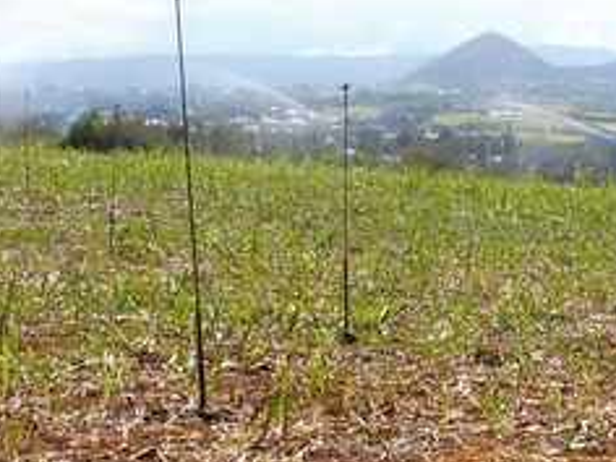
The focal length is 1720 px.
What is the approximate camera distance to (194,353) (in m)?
4.39

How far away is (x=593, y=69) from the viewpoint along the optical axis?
5811cm

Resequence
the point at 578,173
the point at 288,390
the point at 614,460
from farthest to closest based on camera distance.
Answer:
the point at 578,173, the point at 288,390, the point at 614,460

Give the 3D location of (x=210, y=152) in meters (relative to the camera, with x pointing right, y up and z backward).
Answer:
(-0.77, 0.62, -13.65)

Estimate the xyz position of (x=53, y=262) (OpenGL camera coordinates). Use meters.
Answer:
(-0.90, -0.11, -6.18)

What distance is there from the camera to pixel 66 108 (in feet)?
52.0

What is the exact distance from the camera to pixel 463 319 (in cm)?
515

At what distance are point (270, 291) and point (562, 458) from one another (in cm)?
257

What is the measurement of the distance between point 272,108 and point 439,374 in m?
8.91

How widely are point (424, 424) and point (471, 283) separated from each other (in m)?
2.58

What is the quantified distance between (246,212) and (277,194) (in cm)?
93

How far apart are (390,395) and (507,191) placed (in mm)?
6687

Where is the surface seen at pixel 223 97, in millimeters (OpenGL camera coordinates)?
(-665, 1056, -13723)

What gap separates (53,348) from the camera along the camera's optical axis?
14.4 ft

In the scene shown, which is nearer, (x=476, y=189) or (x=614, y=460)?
(x=614, y=460)

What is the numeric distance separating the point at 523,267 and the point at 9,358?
311 cm

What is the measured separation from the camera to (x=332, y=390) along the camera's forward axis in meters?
3.84

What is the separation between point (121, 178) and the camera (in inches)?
376

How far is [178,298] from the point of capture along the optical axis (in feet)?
17.5

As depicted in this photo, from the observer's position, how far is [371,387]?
3.95 meters

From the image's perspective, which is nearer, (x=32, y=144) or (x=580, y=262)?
(x=580, y=262)

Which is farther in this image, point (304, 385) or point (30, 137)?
point (30, 137)

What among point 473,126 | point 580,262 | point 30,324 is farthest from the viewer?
point 473,126
